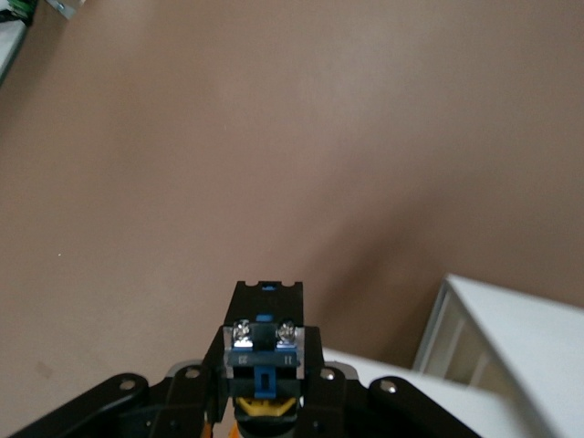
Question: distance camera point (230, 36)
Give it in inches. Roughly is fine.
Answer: 16 inches

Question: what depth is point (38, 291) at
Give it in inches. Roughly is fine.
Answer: 22 inches

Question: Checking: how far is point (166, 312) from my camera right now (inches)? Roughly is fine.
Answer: 20 inches

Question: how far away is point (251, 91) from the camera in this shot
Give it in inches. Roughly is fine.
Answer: 17 inches

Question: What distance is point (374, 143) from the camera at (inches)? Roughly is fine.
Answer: 16 inches

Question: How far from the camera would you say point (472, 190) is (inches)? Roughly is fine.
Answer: 16 inches

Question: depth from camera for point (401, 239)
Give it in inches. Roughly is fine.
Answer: 17 inches

